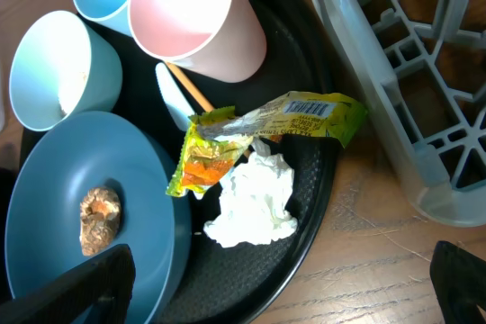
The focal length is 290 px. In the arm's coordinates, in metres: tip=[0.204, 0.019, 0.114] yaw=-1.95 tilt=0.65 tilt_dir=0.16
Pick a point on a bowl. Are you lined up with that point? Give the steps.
Bowl: at (94, 152)
Spot straight below the gripper: (346, 229)
Gap right in the image ≈ -0.243 m
Gap up in the image ≈ 0.065 m
Image right, in the arm's axes = (cos(yaw), sin(yaw)) = (cos(-1.95), sin(-1.95)) = (-0.370, -0.929)
Image up, in the arm's axes = (-sin(yaw), cos(yaw)) = (0.929, -0.370)
Move = gap right × image right + gap up × image up = -0.243 × (-0.370, -0.929) + 0.065 × (0.929, -0.370) = (0.150, 0.202) m
Goal = tip + move = (0.204, 0.019) + (0.150, 0.202) = (0.354, 0.221) m
Length of the move = √(0.150² + 0.202²) = 0.252 m
Lined up (within 0.02 m)? 0.252 ≥ 0.02, so no
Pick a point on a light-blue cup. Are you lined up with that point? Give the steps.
Light-blue cup: at (64, 57)
Spot straight below the gripper: (346, 229)
Gap right in the image ≈ -0.298 m
Gap up in the image ≈ 0.172 m
Image right, in the arm's axes = (cos(yaw), sin(yaw)) = (cos(-1.95), sin(-1.95)) = (-0.370, -0.929)
Image up, in the arm's axes = (-sin(yaw), cos(yaw)) = (0.929, -0.370)
Move = gap right × image right + gap up × image up = -0.298 × (-0.370, -0.929) + 0.172 × (0.929, -0.370) = (0.270, 0.213) m
Goal = tip + move = (0.204, 0.019) + (0.270, 0.213) = (0.474, 0.232) m
Length of the move = √(0.270² + 0.213²) = 0.344 m
Lined up (within 0.02 m)? 0.344 ≥ 0.02, so no
